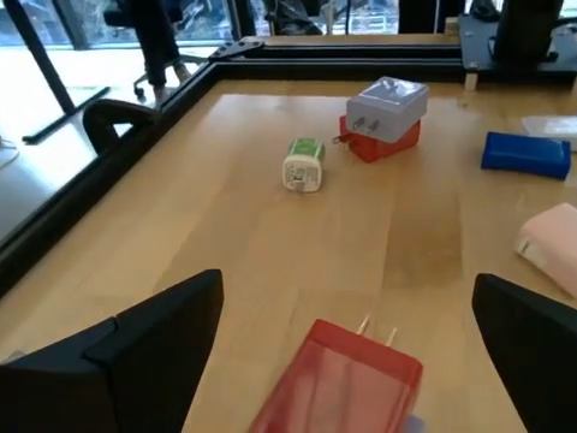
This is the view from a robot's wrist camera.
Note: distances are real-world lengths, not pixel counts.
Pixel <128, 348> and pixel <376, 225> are 23 centimetres apart.
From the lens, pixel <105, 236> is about 30 centimetres away.
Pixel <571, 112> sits 36 centimetres from the camera.
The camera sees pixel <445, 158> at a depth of 32 centimetres.
